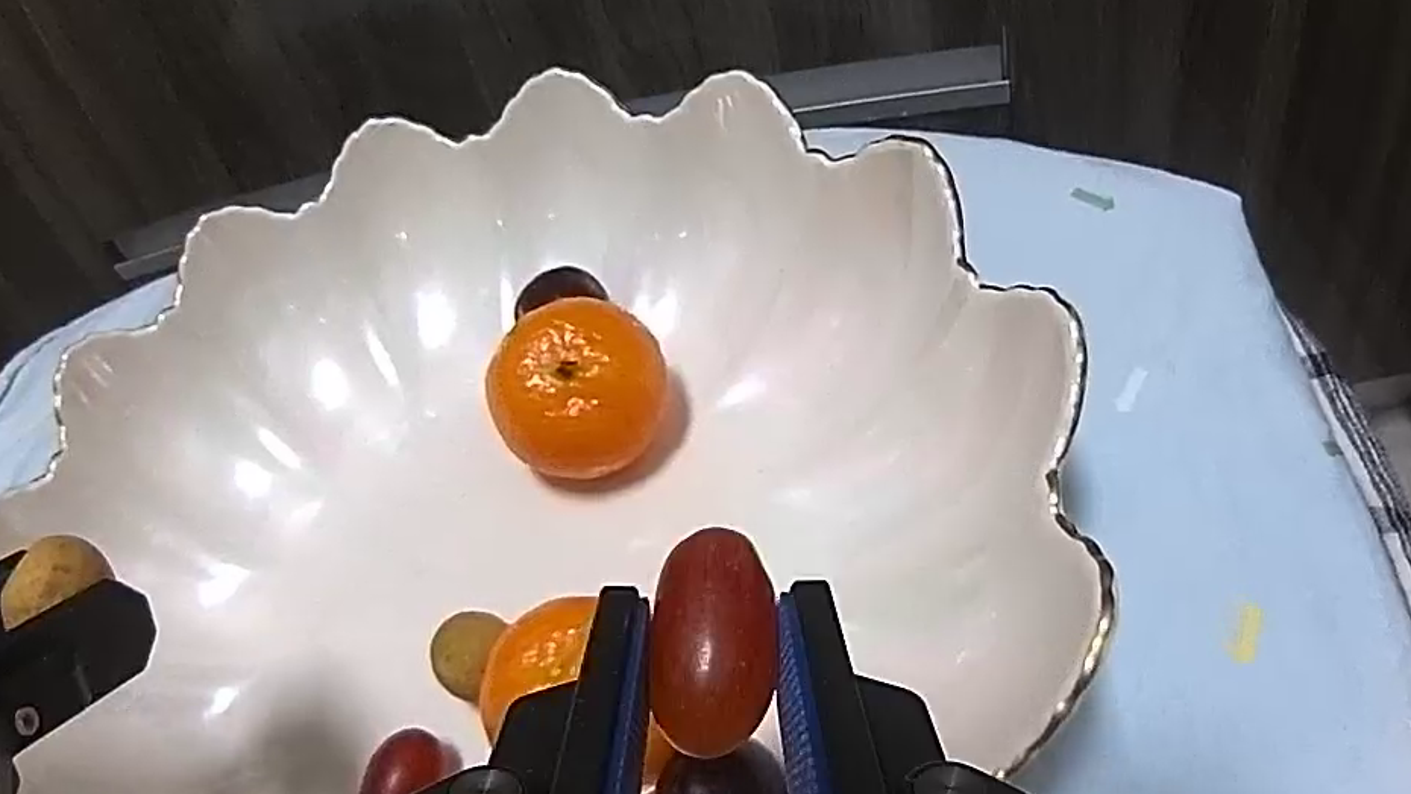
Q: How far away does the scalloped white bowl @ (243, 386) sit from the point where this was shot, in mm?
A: about 273 millimeters
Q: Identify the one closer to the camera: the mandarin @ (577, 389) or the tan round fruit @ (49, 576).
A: the tan round fruit
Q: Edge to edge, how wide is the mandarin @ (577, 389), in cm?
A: about 4.7 centimeters
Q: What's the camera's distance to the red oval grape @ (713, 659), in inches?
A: about 4.3 inches
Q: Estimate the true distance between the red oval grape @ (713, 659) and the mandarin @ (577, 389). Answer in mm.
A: about 127 millimeters
